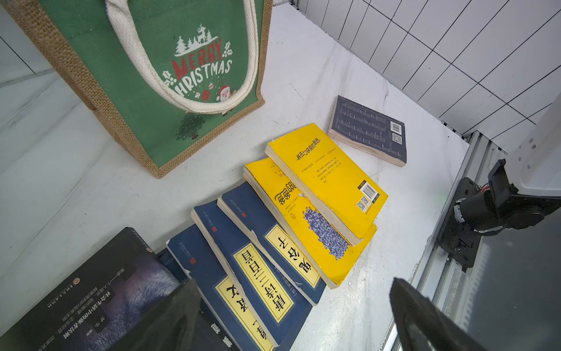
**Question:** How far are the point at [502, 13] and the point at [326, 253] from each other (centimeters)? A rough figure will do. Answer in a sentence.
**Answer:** In the real scene, the point at [502, 13] and the point at [326, 253] are separated by 62cm, point to point.

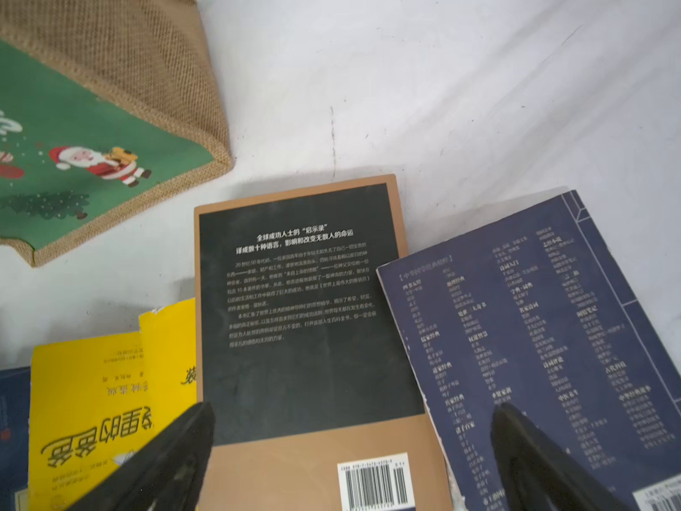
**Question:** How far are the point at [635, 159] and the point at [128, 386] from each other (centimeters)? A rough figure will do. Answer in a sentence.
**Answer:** In the real scene, the point at [635, 159] and the point at [128, 386] are separated by 37cm, point to point.

